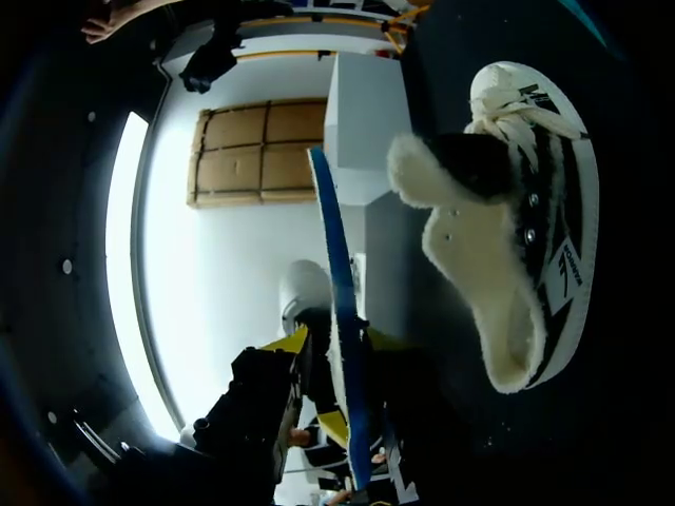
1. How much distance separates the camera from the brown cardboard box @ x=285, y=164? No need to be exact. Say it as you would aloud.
One hundred thirty-nine centimetres
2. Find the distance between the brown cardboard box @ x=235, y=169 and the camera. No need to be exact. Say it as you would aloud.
One hundred thirty-seven centimetres
